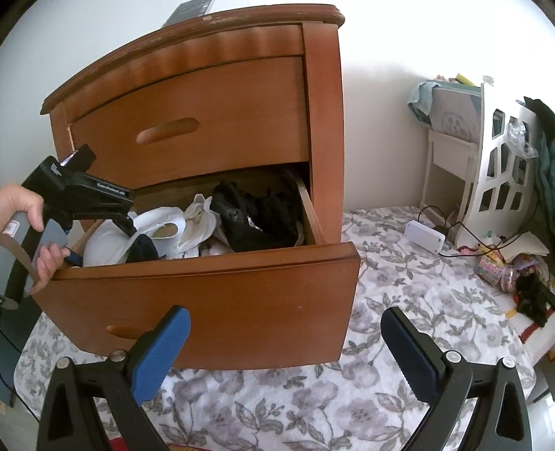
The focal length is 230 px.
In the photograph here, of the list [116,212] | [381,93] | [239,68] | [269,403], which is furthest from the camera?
[381,93]

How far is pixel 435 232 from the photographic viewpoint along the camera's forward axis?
498 mm

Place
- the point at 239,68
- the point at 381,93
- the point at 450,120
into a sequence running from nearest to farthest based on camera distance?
the point at 239,68 → the point at 450,120 → the point at 381,93

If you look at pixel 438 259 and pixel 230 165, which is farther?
pixel 438 259

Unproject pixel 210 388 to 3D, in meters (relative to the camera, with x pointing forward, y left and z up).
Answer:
(0.287, 0.110, -0.257)

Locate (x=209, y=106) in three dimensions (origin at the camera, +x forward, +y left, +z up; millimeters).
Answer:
(261, 88, 155)

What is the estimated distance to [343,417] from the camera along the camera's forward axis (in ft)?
0.755

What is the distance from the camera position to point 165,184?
421mm

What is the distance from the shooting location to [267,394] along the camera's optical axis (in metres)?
0.278

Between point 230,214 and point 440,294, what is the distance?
45.3cm

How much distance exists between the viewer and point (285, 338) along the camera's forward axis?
18.1 centimetres

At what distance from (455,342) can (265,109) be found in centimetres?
49.6

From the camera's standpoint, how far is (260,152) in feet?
0.974

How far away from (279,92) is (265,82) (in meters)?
0.023

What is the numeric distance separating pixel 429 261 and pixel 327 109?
1.472ft

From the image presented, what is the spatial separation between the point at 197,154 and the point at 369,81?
0.570 metres

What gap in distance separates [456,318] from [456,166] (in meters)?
0.450

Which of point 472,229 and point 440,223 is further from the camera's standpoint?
point 440,223

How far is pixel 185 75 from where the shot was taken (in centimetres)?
23.4

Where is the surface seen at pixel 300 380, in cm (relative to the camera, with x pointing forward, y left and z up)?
(29.4, -3.5, -23.7)

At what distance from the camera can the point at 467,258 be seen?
45.8cm

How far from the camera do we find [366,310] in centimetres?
39.4

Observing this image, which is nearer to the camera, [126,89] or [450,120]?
[126,89]
